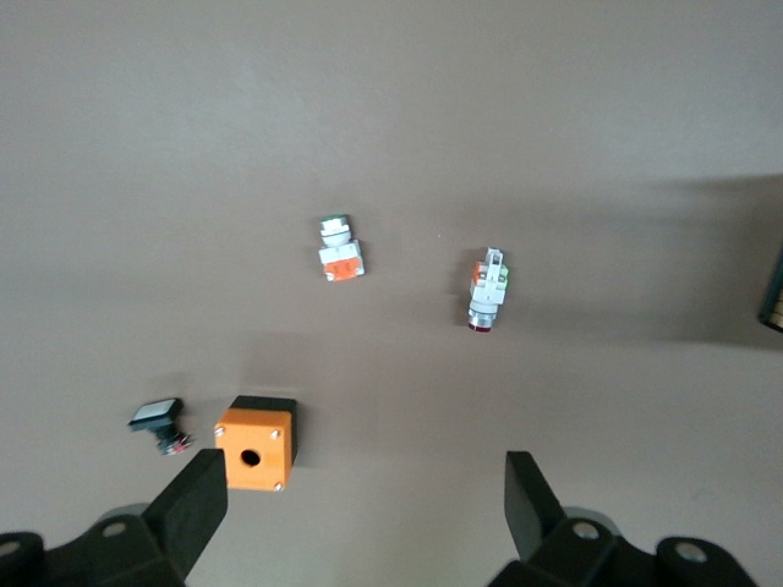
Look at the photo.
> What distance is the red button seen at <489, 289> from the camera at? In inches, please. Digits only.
18.3
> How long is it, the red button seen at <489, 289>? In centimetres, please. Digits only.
8.4
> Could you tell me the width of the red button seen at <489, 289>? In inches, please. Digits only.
1.4
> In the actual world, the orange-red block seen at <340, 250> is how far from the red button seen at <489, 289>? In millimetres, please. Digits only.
151
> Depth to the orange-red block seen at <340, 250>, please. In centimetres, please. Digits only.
46.8
